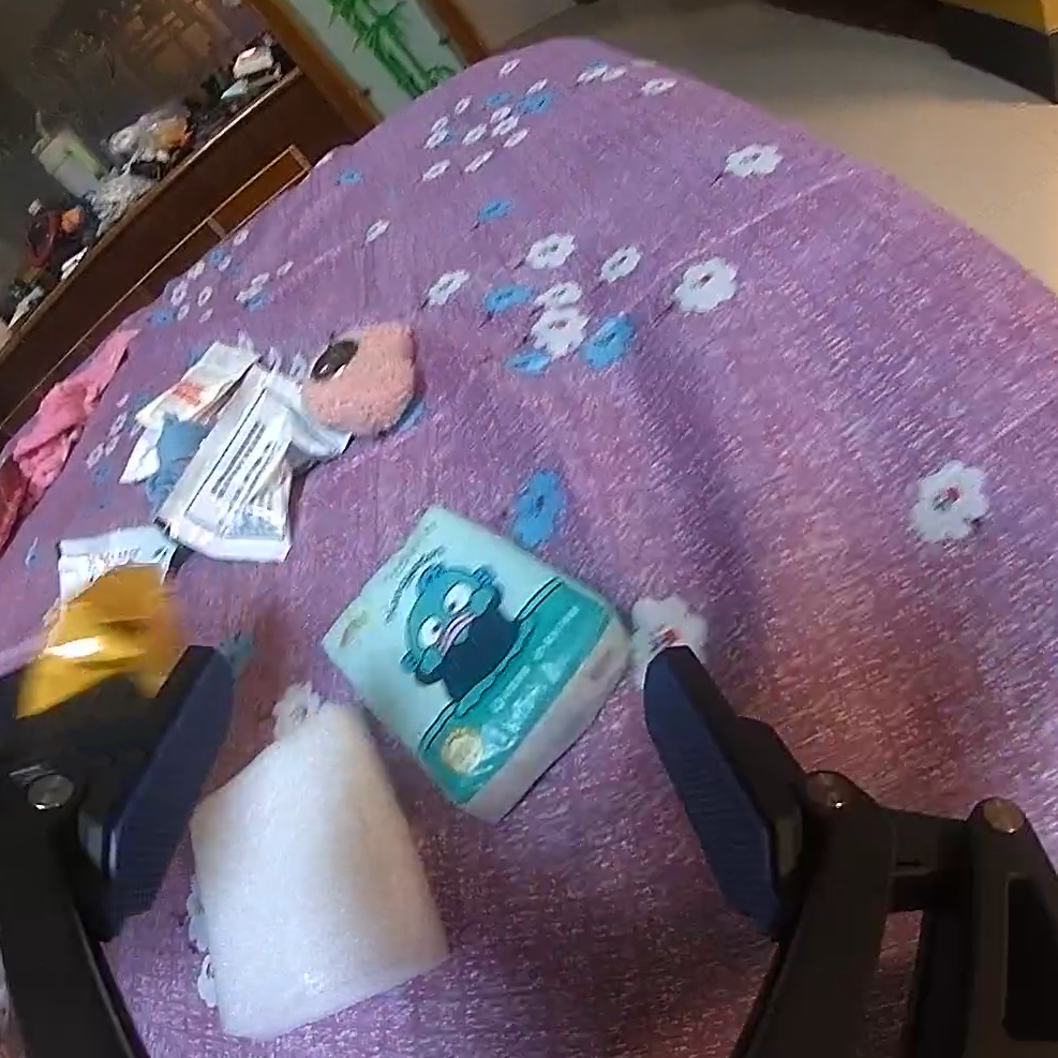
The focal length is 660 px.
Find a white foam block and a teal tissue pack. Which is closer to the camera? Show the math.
White foam block: pixel (321, 913), depth ≈ 12.2 cm
Teal tissue pack: pixel (470, 646), depth ≈ 15.0 cm
Compare the depths: 12.2 < 15.0
Closer: white foam block
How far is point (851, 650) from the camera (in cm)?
11.0
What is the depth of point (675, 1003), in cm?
8.8
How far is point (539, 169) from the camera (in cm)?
33.3
